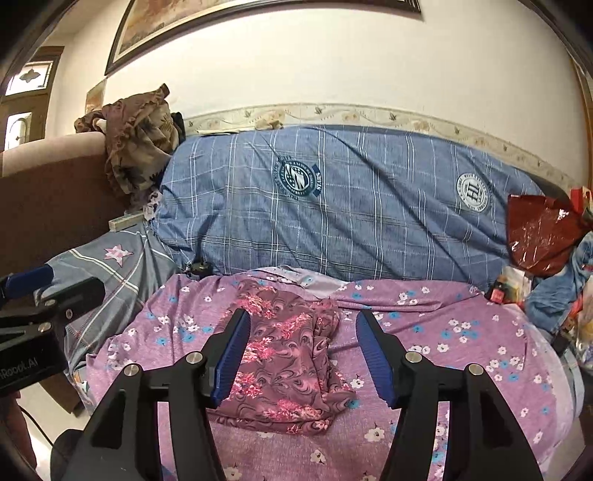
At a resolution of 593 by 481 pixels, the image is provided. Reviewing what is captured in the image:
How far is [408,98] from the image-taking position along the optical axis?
27.75 inches

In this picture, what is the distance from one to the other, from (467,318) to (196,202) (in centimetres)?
83.6

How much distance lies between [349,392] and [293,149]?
0.62m

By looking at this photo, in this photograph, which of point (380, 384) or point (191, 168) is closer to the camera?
point (380, 384)

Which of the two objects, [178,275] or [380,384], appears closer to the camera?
[380,384]

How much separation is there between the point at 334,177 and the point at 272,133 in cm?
26.0

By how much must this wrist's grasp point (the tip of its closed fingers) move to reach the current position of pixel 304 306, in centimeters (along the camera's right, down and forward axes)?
(0.5, 6.0, 28.4)

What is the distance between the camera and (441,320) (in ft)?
1.42

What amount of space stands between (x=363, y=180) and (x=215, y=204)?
445 millimetres

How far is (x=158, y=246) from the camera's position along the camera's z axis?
623 millimetres

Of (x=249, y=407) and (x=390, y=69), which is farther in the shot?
(x=390, y=69)

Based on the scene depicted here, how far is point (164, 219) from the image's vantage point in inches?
26.34

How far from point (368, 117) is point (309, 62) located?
1.177 ft

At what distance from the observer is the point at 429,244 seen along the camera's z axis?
55.9cm

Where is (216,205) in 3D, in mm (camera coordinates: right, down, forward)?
(-259, -148, 659)

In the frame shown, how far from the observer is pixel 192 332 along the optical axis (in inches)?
15.97

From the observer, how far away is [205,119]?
848mm

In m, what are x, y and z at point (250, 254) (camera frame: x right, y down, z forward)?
(-0.144, 0.002, 0.640)

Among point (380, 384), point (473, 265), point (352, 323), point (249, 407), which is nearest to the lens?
point (380, 384)

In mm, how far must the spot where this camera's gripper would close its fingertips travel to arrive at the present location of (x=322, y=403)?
177

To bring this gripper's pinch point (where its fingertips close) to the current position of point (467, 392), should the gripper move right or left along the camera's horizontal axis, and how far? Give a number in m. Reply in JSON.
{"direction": "right", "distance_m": 0.055}

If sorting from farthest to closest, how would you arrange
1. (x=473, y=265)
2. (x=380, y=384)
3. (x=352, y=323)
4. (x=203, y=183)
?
(x=203, y=183)
(x=473, y=265)
(x=352, y=323)
(x=380, y=384)

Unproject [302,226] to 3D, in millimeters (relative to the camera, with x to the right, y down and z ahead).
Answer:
(4, -74, 616)

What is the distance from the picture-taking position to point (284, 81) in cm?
75.8

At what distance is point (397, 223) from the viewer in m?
0.57

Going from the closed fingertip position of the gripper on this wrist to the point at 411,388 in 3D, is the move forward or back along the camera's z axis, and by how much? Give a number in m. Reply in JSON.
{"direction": "back", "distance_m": 0.069}

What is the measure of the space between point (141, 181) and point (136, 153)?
0.12 meters
